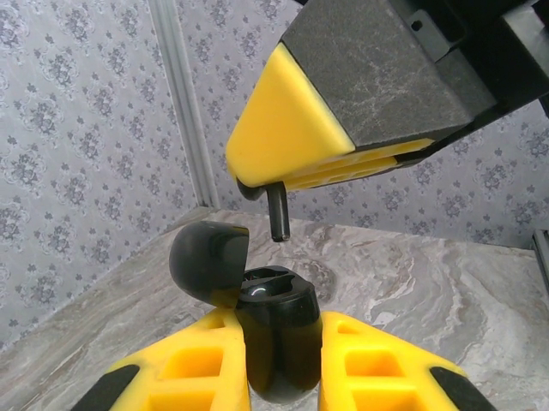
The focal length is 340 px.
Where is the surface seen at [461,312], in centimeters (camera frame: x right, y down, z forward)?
(25.3, 14.7, 46.0)

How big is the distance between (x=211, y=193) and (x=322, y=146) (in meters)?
0.834

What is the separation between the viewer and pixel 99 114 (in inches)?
24.49

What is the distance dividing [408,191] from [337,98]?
0.639 m

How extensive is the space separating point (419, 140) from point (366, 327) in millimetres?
54

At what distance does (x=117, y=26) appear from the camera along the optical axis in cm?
63.8

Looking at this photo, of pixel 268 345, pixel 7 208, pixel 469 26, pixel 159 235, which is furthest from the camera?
pixel 159 235

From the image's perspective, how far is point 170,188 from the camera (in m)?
0.807

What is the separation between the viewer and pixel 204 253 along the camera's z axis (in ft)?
0.254

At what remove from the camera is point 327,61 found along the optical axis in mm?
89

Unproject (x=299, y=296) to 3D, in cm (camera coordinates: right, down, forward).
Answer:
(0.5, 2.1, 7.7)

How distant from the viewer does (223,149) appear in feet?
2.722

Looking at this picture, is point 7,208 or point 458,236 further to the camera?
point 458,236

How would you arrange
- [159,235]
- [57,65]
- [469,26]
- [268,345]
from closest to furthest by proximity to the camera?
[268,345] → [469,26] → [57,65] → [159,235]

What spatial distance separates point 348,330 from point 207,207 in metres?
0.794

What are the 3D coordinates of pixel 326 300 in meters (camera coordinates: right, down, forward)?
(0.073, 0.144, 0.513)

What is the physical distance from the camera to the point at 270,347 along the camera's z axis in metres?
0.074

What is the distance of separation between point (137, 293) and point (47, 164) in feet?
0.853

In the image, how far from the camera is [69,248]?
0.593 meters

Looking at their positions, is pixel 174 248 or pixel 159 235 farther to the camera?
pixel 159 235

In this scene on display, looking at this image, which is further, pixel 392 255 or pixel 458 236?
pixel 458 236

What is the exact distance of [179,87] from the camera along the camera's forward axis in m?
0.774

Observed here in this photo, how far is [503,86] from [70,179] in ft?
2.140
